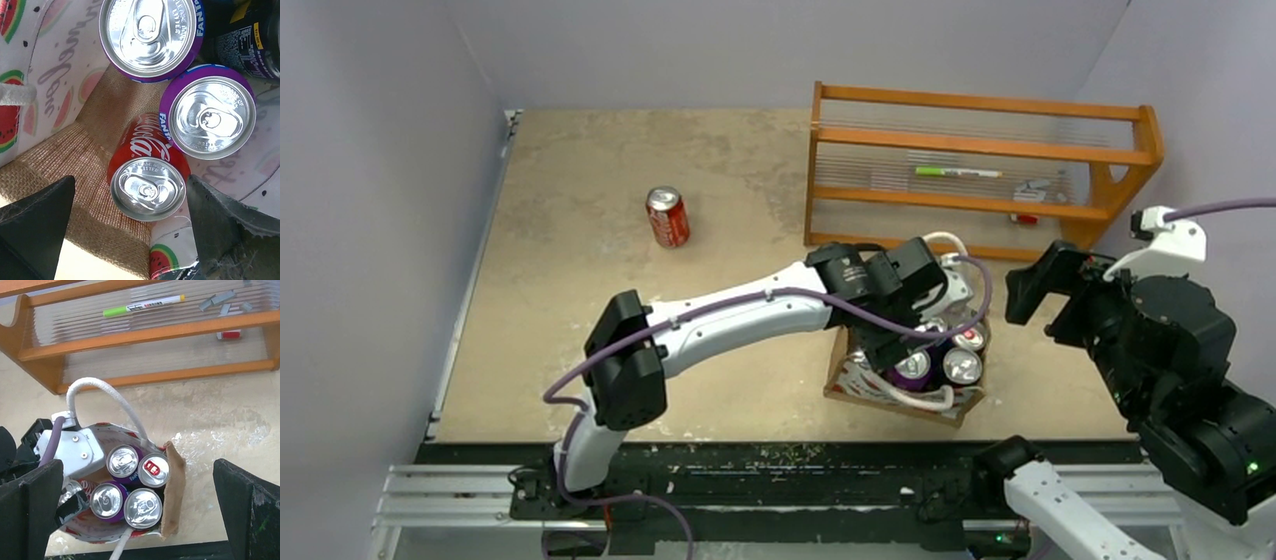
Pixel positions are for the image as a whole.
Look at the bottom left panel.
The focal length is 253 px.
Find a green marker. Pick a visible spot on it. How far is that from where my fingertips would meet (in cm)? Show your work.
Where the fingertips would meet: at (137, 464), depth ≈ 15.0 cm
Green marker: at (142, 304), depth ≈ 42.5 cm
Ahead = object depth - fingertip depth = 42.5 - 15.0 = 27.5 cm
Right of the fingertips ≈ 0.5 cm
Down from the fingertips ≈ -24.1 cm
Total distance = √(ahead² + right² + down²) = √(27.5² + 0.5² + (-24.1)²) = 36.6 cm
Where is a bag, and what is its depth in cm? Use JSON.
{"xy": [174, 485], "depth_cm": 37.4}
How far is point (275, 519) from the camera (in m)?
0.082
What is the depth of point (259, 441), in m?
0.480
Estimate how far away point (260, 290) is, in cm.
39.8
